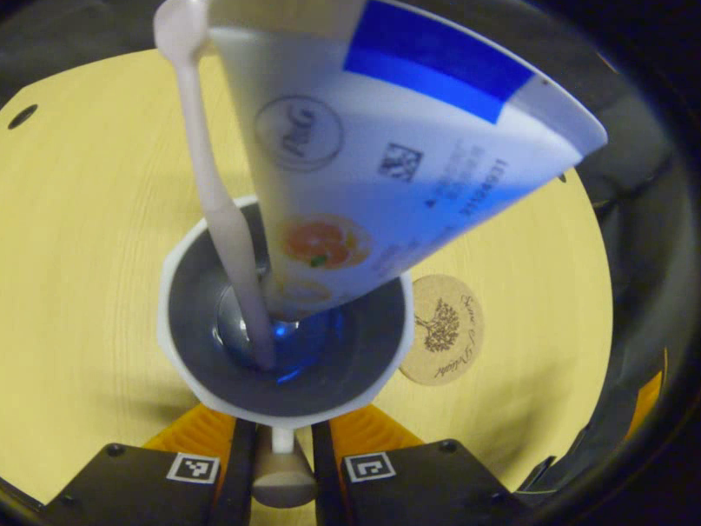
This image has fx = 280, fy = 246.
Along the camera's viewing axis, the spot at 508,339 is 23.7 cm out.
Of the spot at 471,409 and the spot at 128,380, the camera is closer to the spot at 128,380.
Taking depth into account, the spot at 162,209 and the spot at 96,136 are 13.2 cm apart.
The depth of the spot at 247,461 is 6.6 cm.
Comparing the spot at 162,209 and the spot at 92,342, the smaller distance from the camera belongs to the spot at 92,342.
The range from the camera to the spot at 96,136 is 14.7 cm.
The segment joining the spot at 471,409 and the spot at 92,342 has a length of 30.4 cm.
